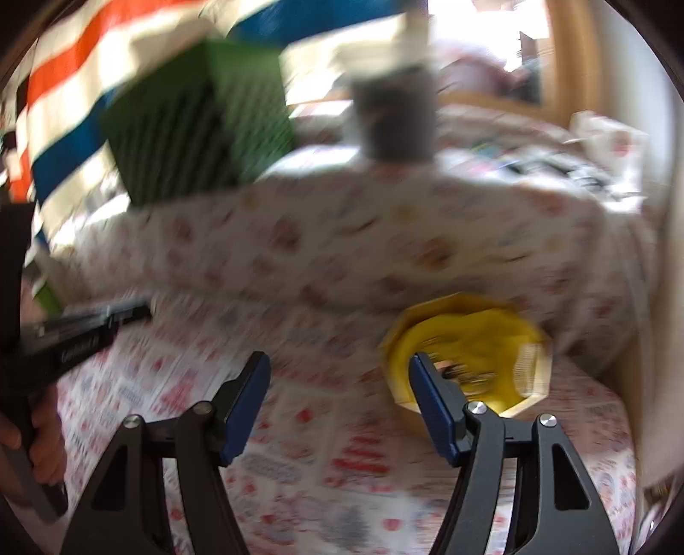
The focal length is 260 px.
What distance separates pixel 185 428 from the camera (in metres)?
0.060

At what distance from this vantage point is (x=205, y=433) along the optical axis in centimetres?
6.2

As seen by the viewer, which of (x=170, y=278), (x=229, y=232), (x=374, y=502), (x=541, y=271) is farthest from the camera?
(x=170, y=278)

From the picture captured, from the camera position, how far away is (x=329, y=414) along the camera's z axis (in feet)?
0.593

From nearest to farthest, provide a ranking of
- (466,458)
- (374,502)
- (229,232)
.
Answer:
(466,458) → (374,502) → (229,232)

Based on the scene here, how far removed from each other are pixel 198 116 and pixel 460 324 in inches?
10.21

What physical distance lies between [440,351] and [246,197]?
205mm

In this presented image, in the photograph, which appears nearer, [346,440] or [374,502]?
[374,502]

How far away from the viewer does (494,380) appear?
0.158 meters

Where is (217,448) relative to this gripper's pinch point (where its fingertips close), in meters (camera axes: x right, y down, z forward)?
(-0.036, 0.010, -0.070)

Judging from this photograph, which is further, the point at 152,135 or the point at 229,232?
the point at 229,232

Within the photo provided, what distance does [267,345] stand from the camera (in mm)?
240

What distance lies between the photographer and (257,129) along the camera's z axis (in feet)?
0.601

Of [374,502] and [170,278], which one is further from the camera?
[170,278]

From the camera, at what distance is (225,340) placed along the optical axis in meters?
0.247

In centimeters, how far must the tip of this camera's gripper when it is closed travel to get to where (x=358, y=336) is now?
11.0

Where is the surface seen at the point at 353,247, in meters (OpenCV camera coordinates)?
(0.011, -0.034, 0.219)

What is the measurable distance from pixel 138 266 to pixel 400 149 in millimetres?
396

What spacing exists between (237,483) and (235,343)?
5.46 inches

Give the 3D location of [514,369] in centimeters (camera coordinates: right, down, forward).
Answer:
(11.5, 5.4, 13.9)

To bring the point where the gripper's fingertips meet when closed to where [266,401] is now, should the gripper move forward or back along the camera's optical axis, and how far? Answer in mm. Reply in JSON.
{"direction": "forward", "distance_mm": 63}

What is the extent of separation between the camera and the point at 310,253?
23.3cm

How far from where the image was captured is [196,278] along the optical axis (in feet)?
0.982

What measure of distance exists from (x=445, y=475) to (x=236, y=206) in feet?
0.882

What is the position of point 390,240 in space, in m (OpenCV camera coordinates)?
(0.040, -0.038, 0.206)

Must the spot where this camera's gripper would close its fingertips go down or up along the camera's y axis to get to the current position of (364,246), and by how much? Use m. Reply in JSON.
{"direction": "up", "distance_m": 0.071}

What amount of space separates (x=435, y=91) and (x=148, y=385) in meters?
0.366
